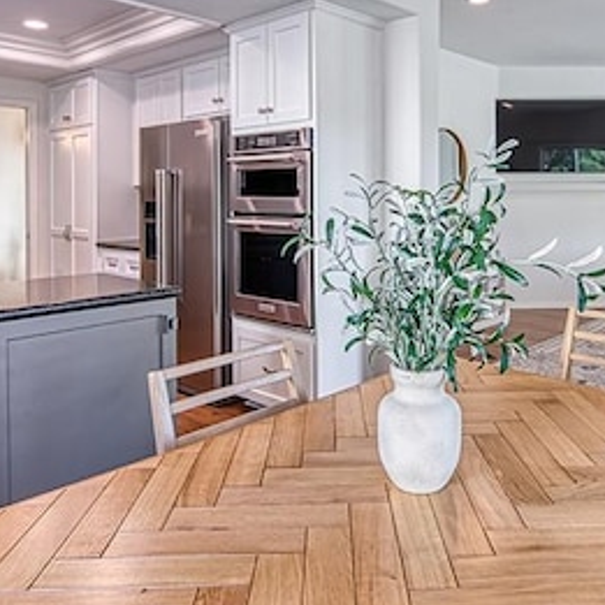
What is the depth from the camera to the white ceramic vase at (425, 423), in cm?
119.8
